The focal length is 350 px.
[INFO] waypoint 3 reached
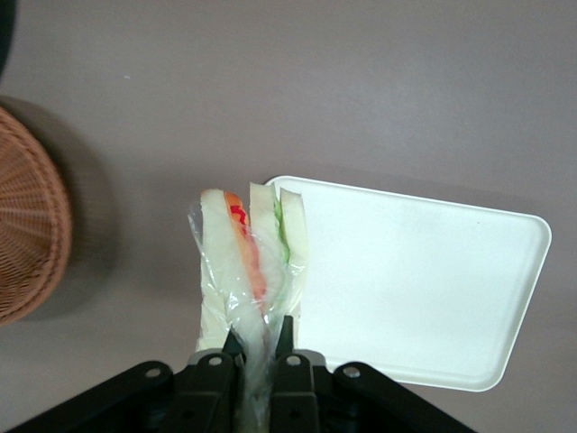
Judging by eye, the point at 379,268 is 18.2 in from the camera.
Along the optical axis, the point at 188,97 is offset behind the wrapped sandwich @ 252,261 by 10.4 in.
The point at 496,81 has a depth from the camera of 16.1 in.
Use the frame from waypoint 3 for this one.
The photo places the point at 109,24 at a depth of 15.5 in.
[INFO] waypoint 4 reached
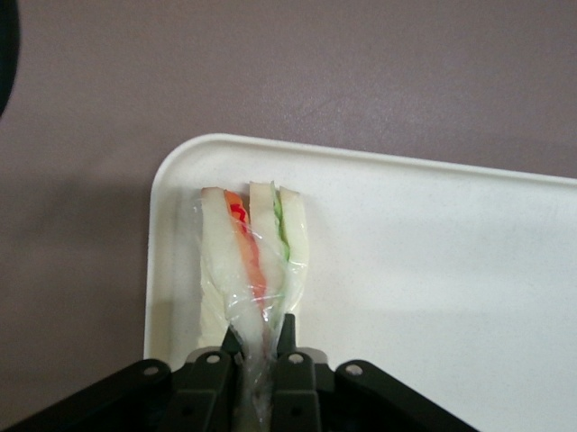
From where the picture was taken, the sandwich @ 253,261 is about 6.0 in away.
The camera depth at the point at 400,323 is 8.3 in.
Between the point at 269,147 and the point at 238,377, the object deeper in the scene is the point at 269,147.
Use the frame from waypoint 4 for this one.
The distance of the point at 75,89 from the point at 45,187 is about 2.0 in.
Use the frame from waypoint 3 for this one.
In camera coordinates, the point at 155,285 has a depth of 18.6 in.
